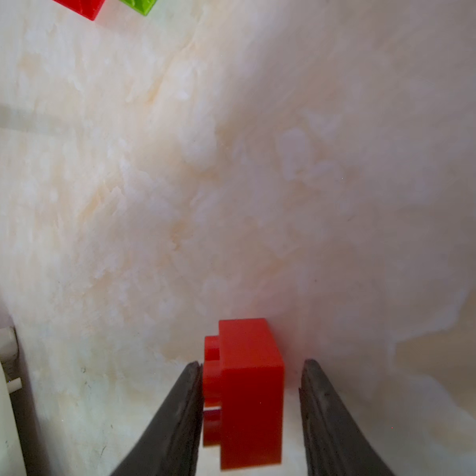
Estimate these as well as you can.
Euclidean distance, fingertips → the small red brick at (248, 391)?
0.015 m

